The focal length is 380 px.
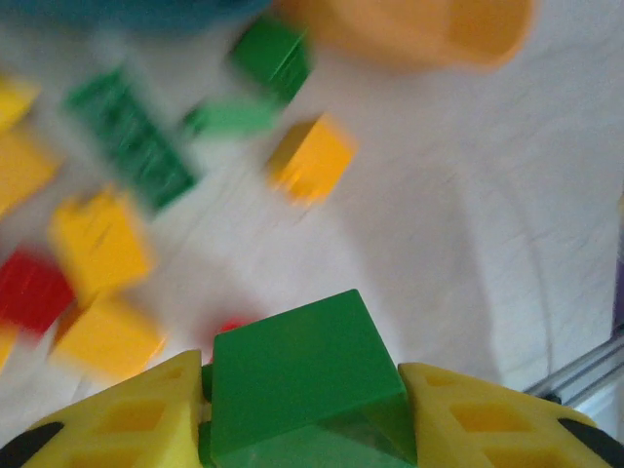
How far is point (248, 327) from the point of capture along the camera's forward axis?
3.41 inches

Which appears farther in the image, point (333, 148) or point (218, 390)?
point (333, 148)

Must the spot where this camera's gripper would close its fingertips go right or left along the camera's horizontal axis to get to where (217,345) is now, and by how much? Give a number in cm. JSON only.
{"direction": "left", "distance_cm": 2.0}

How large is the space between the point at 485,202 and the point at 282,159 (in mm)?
211

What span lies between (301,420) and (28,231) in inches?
7.04

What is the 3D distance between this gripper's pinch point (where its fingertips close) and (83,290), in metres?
0.12

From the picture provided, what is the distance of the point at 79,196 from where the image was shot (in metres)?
0.19

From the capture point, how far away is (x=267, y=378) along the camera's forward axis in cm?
7.3

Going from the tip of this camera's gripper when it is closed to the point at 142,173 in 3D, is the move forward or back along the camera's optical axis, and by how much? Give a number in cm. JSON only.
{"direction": "forward", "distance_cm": 8.9}

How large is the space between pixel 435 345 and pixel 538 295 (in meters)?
0.15

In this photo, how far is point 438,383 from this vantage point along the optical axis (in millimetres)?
75

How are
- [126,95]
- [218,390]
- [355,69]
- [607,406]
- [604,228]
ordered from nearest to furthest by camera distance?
[218,390]
[126,95]
[355,69]
[604,228]
[607,406]

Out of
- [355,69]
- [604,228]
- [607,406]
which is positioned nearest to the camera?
[355,69]

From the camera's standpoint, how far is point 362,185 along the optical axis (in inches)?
10.70

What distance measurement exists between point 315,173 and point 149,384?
0.518ft

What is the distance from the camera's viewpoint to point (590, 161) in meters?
0.42

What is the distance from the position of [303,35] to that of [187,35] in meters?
0.06

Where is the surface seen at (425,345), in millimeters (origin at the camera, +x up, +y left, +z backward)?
(-95, -103, -329)

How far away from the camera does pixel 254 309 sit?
9.66 inches

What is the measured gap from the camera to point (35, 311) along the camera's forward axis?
16.8cm

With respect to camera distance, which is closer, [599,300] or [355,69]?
[355,69]

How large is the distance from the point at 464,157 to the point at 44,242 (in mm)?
300

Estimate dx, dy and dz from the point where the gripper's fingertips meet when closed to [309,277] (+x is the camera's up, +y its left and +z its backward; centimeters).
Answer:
(0.6, -0.1, -16.9)

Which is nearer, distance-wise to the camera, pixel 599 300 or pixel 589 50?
pixel 589 50

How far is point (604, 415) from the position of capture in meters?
0.53

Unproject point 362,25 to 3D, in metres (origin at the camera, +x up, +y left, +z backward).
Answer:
(0.097, -0.026, -0.177)

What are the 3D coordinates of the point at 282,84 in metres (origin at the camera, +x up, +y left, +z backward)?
(0.084, 0.013, -0.213)
